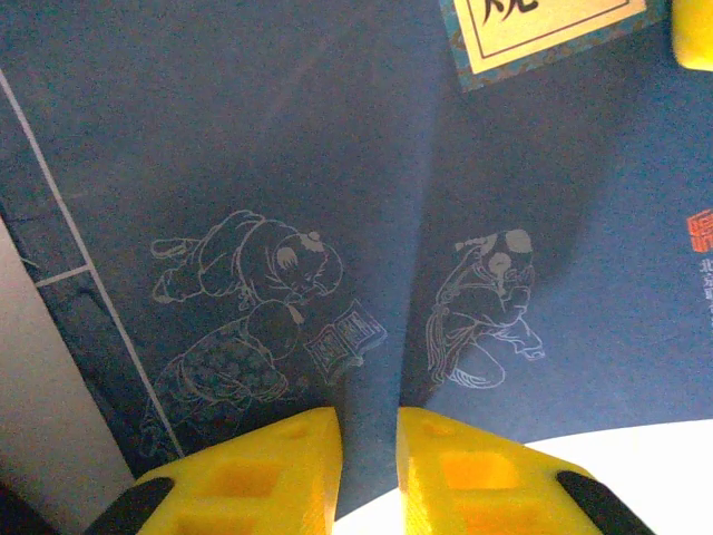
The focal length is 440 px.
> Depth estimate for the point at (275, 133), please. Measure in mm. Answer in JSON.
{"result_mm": 79}
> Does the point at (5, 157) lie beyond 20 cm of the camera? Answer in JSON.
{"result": false}
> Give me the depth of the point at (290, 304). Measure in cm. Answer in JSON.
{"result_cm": 8.5}
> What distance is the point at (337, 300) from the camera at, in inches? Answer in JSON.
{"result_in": 3.4}
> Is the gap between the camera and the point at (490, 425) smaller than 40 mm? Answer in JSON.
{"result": false}
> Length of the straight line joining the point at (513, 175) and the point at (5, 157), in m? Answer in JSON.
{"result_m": 0.090}
